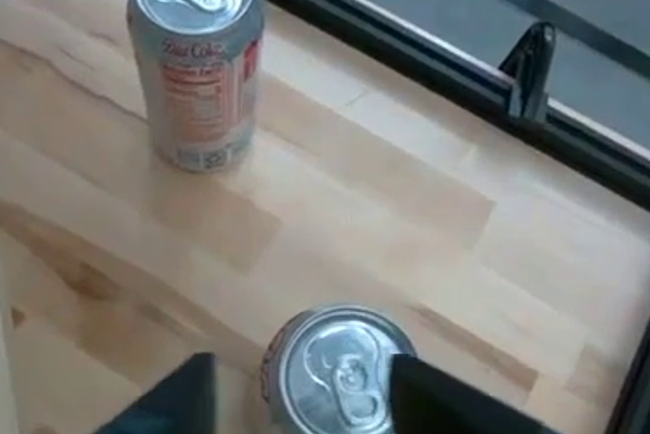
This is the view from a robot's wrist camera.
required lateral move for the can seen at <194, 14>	left
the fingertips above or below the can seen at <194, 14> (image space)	below
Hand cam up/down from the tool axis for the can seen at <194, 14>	up
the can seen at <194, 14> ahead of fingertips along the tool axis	18.1 cm
